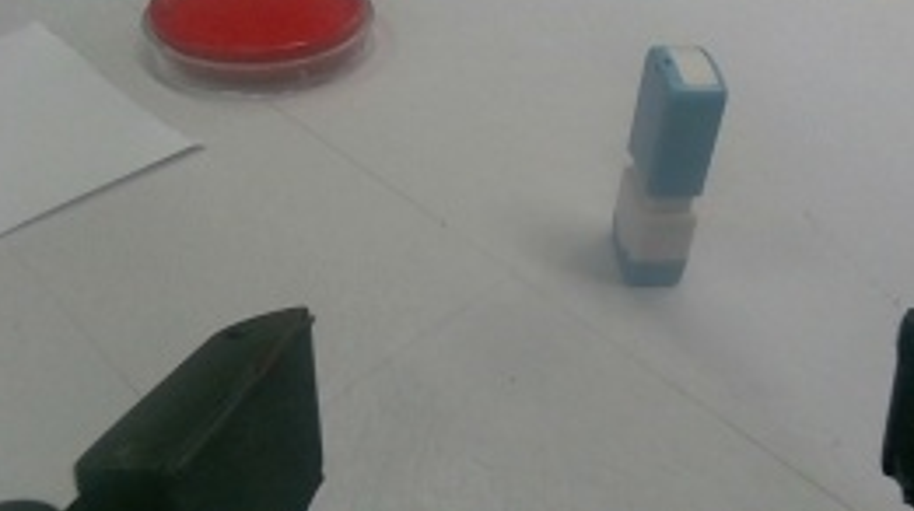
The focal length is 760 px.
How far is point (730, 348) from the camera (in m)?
0.20
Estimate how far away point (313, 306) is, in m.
0.20
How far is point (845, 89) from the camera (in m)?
0.30
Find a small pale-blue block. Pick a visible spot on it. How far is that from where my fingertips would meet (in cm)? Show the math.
Where the fingertips would meet: at (594, 355), depth ≈ 11.2 cm
Small pale-blue block: at (681, 89), depth ≈ 17.1 cm
Ahead = object depth − fingertip depth = 17.1 − 11.2 = 5.9 cm
Right of the fingertips ≈ 2.4 cm
Down from the fingertips ≈ -5.6 cm
Total distance = √(ahead² + right² + down²) = √(5.9² + 2.4² + (-5.6)²) = 8.5 cm
